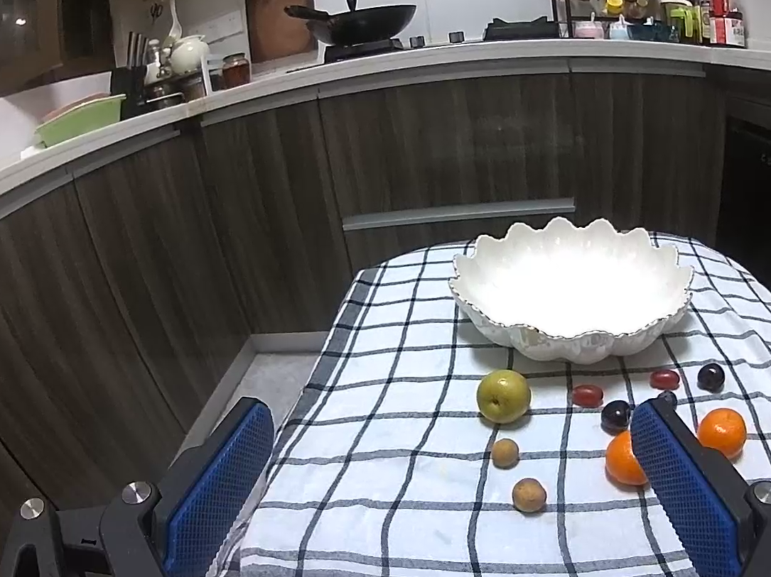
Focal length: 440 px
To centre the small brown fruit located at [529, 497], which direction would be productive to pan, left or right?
right
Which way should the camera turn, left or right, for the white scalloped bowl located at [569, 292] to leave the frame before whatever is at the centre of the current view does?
left
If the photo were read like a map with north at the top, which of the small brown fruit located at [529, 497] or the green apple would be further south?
the small brown fruit
